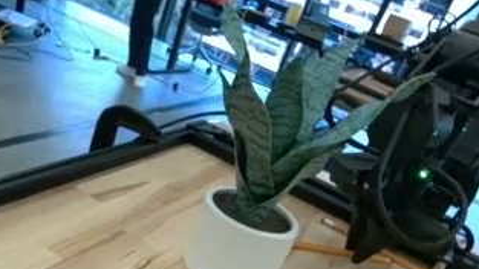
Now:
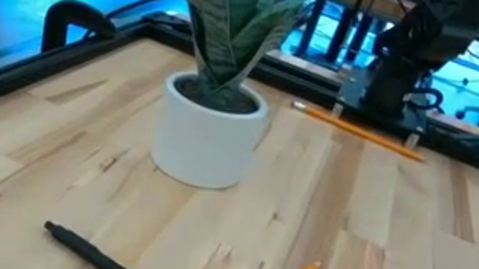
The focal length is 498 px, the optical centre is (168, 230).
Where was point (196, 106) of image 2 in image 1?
[232, 221]
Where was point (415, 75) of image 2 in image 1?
[442, 204]
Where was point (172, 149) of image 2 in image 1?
[204, 257]
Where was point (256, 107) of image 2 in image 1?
[288, 227]
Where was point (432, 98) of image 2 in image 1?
[460, 228]
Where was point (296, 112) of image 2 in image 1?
[325, 229]
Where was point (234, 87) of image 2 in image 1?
[270, 207]
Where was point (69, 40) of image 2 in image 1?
[117, 141]
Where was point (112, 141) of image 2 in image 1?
[148, 242]
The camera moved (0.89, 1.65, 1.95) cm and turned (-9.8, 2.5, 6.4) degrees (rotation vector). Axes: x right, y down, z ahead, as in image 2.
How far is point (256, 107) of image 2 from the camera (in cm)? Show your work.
Match in image 1: (288, 227)
Lens distortion: small
Without the rotation = (288, 227) rotated by (9.8, -2.5, -6.4) degrees = (261, 129)
Parallax in y = 129 − 107 = 22 px
Pixels from centre = 129 − 230 = -101 px
Depth = (focal length × move down − pixels from centre × move ahead) / parallax = (498 × 1.65 − (-101) × 1.95) / 22 = (821.7 − (-196.95)) / 22 = 1018.65 / 22 = 46.3 cm
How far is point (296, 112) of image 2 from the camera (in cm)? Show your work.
Match in image 1: (325, 229)
Lens distortion: small
Without the rotation = (325, 229) rotated by (9.8, -2.5, -6.4) degrees = (298, 127)
Parallax in y = 127 − 112 = 15 px
Pixels from centre = 127 − 230 = -103 px
Depth = (focal length × move down − pixels from centre × move ahead) / parallax = (498 × 1.65 − (-103) × 1.95) / 15 = (821.7 − (-200.85)) / 15 = 1022.55 / 15 = 68.2 cm
